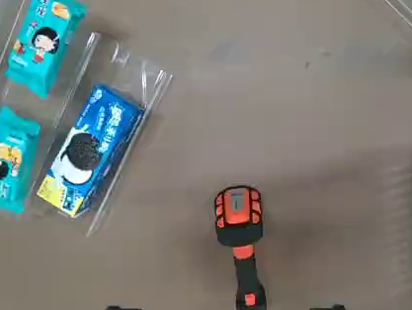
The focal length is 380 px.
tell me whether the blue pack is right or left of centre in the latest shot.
left

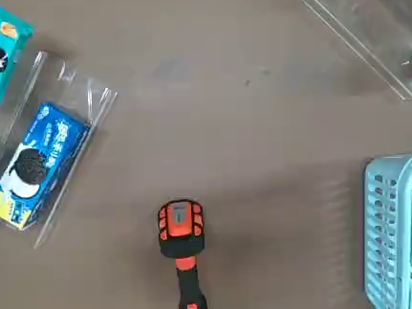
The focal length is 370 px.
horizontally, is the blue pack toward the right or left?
left

